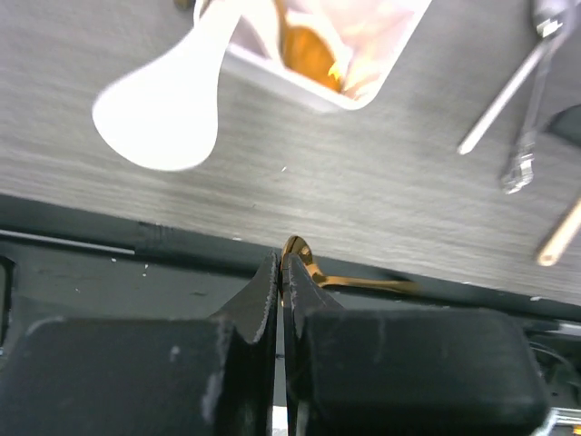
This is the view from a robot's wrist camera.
Which lies at a shorter distance from the camera: pixel x=34, y=384 or pixel x=77, y=297? Pixel x=34, y=384
Which lies at a shorter distance from the camera: pixel x=332, y=21 or pixel x=450, y=213? Pixel x=332, y=21
Which lies at a shorter distance from the camera: pixel x=162, y=113 or pixel x=280, y=213? Pixel x=162, y=113
Work out how far pixel x=391, y=295 is from the camera's viewpoint. Report lengths in centimeters. A rough figure will do. 29 centimeters
